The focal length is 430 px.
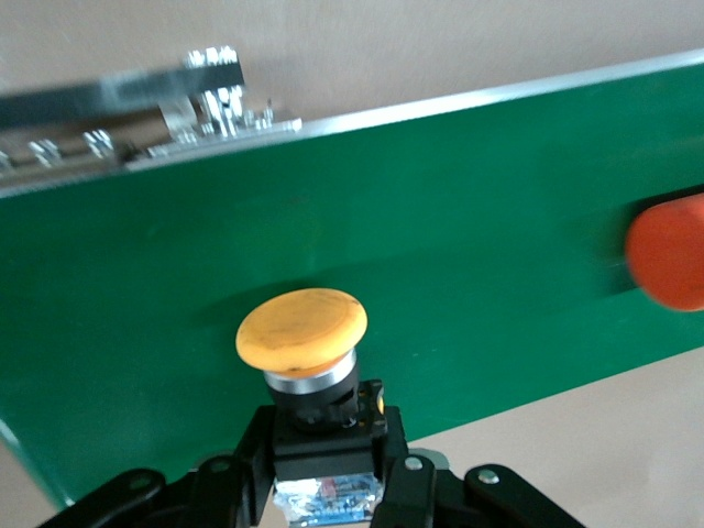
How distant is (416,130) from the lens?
0.140 metres

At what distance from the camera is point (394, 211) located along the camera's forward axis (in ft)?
0.494

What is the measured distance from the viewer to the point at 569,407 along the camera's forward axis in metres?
0.343

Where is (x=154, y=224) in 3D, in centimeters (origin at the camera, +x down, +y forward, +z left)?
(-1.4, 13.3, 6.3)

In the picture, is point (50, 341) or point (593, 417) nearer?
point (50, 341)

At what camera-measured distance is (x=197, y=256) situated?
5.53 inches

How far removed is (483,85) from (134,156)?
0.167 metres

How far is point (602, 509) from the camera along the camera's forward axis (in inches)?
16.77

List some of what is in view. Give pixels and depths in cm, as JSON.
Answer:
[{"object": "yellow-orange button", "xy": [301, 336], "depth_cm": 12.6}]

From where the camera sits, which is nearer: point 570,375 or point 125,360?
point 125,360

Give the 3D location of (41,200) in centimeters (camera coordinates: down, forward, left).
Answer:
(-2.0, 12.2, 9.1)

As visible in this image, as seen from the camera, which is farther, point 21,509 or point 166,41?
point 21,509

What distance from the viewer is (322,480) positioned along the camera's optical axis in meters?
0.134

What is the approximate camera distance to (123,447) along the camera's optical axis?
166 mm

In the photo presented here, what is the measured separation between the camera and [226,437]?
0.175 m

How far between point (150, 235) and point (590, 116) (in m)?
0.158

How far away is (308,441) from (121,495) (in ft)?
0.166

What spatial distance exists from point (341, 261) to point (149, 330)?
0.071 metres
